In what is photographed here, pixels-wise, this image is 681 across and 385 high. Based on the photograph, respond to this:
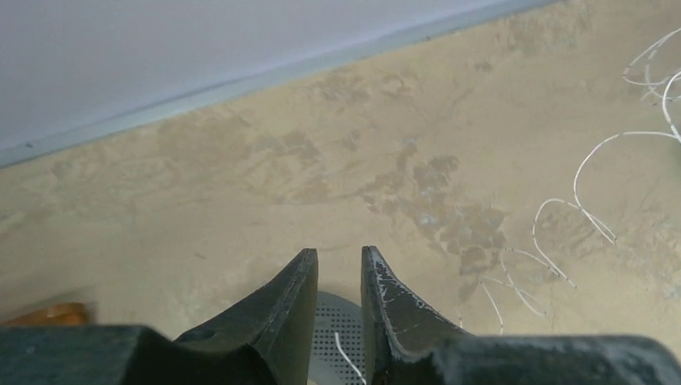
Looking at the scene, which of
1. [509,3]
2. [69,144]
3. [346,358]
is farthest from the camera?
[509,3]

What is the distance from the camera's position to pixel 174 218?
0.467m

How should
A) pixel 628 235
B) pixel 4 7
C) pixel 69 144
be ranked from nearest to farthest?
pixel 4 7
pixel 628 235
pixel 69 144

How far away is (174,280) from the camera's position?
440 mm

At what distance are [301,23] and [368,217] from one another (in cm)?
26.2

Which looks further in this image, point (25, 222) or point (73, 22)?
point (25, 222)

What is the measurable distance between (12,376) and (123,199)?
50.0 cm

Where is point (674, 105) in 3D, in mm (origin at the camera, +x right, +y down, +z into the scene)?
(446, -116, 509)

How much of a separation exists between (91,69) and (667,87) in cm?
72.9

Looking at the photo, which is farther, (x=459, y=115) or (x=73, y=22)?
(x=459, y=115)

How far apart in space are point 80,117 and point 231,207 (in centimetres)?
23.7

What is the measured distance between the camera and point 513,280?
1.409 ft

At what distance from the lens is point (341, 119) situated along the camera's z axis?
0.512 metres

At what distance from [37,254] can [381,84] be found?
1.467 feet

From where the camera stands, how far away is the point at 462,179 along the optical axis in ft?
1.561

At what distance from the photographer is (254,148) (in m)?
0.499

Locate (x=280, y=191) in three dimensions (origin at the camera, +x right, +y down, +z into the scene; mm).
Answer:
(-69, -2, 477)

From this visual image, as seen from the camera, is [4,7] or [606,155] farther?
[606,155]

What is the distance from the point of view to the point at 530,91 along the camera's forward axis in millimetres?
522

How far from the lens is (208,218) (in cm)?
46.6

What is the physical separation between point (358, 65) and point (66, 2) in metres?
0.324

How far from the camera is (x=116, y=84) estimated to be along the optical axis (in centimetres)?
50.0

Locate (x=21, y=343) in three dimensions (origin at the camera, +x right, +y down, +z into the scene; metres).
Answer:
(-0.026, 0.012, 0.034)
